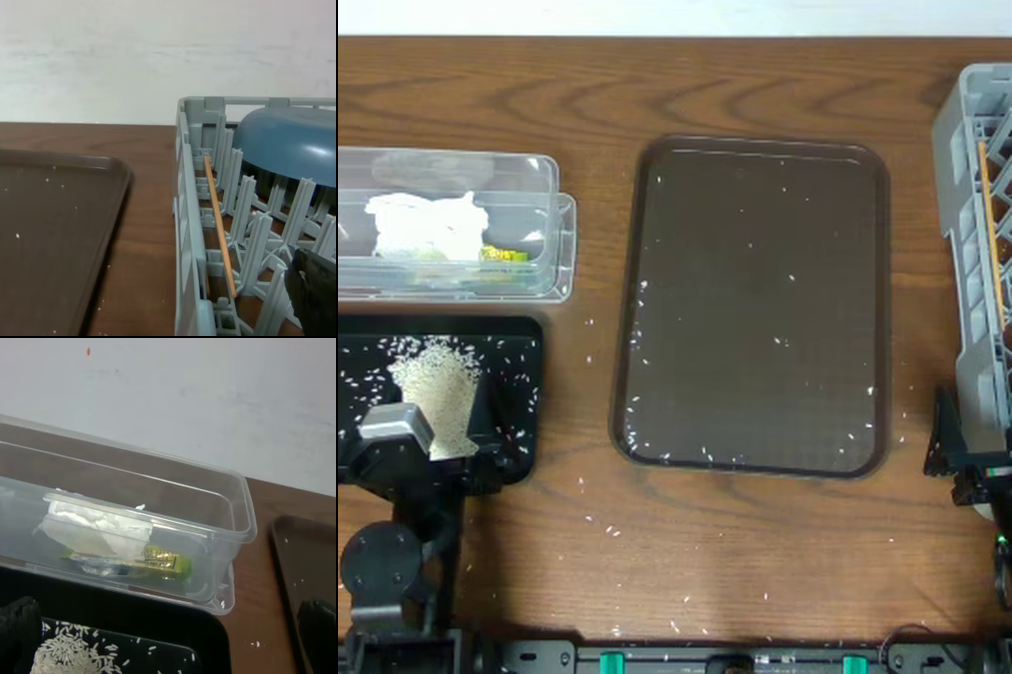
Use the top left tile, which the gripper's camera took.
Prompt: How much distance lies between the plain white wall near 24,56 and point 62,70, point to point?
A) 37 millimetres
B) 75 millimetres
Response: B)

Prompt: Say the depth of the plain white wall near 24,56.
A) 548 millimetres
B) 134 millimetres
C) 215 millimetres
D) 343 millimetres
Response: A)

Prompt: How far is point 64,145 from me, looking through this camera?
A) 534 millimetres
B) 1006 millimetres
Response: A)

